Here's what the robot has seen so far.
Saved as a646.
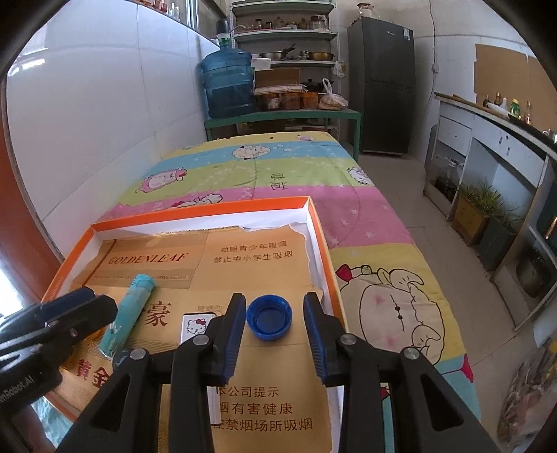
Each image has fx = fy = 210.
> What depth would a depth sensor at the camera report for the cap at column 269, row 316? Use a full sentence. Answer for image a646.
Relative to the camera, the cap at column 269, row 316 sits at a depth of 142 mm.
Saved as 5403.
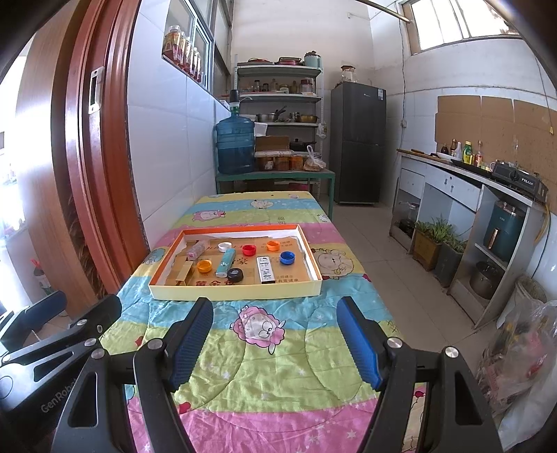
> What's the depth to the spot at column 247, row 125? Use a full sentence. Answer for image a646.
Relative to the camera, the spot at column 247, row 125 sits at a depth of 1702 mm.
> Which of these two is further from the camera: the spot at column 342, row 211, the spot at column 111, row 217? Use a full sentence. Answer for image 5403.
Out of the spot at column 342, row 211 and the spot at column 111, row 217, the one further from the camera is the spot at column 342, row 211.
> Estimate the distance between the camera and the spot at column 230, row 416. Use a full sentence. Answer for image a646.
The distance between the lens and the spot at column 230, row 416 is 97 mm.
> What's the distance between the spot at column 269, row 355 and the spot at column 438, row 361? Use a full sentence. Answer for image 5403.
Going straight from the spot at column 269, row 355 to the spot at column 438, row 361 covers 229 mm.
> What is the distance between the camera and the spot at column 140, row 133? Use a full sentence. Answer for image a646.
Relative to the camera, the spot at column 140, row 133 sits at a depth of 442 mm.
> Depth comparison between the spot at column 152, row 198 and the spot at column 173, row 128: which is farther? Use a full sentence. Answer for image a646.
Seen from the camera, of the spot at column 152, row 198 and the spot at column 173, row 128 the further one is the spot at column 173, row 128.
